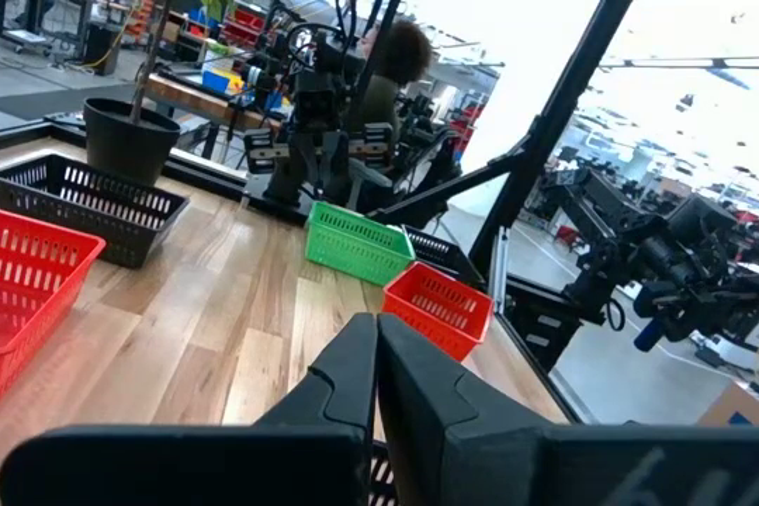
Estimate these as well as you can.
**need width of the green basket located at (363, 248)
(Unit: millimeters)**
The breadth of the green basket located at (363, 248) is about 148 mm.

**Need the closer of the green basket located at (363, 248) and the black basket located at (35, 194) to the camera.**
Of the green basket located at (363, 248) and the black basket located at (35, 194), the shallower in depth is the black basket.

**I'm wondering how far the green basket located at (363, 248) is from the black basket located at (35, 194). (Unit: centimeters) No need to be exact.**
As the crow flies, the black basket located at (35, 194) to the green basket located at (363, 248) is 38 cm.

